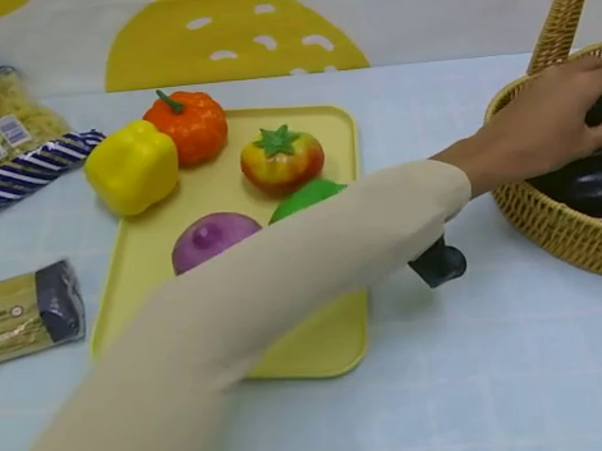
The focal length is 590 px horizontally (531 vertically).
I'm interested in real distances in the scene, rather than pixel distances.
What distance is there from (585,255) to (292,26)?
14.66 inches

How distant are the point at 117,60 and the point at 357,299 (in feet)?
1.312

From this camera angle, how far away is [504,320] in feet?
1.571

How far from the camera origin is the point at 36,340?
0.482 meters

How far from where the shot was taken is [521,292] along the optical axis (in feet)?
1.615

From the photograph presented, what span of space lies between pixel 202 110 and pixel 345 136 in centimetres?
14.2

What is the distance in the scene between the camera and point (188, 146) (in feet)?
1.835

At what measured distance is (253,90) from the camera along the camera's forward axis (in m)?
0.668

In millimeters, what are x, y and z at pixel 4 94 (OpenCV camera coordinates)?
(-307, -152, 605)

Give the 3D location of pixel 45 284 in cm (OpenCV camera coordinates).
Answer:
(-20.9, 5.3, 49.5)

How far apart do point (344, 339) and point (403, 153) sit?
220 millimetres

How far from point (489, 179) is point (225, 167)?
28.8 cm

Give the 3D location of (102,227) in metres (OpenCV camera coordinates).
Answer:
(-0.186, 0.002, 0.561)

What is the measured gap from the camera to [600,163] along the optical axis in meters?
0.498

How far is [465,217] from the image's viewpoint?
21.19 inches

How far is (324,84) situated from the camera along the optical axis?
2.170ft

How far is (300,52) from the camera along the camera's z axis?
632 millimetres
